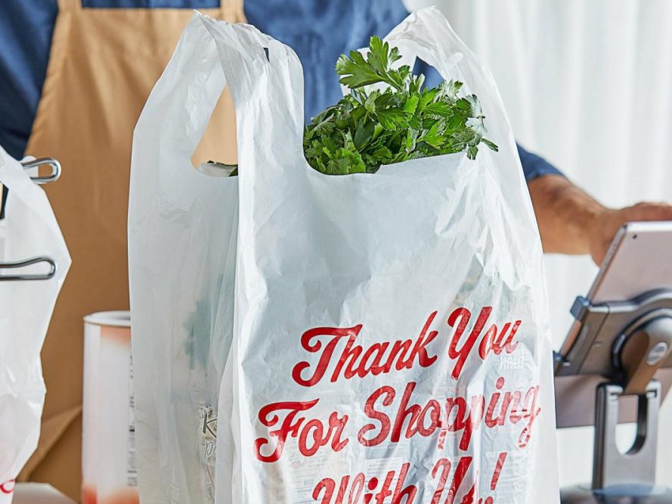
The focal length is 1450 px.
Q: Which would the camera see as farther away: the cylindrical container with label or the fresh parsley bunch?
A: the cylindrical container with label
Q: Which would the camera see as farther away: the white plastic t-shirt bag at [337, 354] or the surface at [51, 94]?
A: the surface at [51, 94]
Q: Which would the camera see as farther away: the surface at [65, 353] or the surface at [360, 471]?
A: the surface at [65, 353]
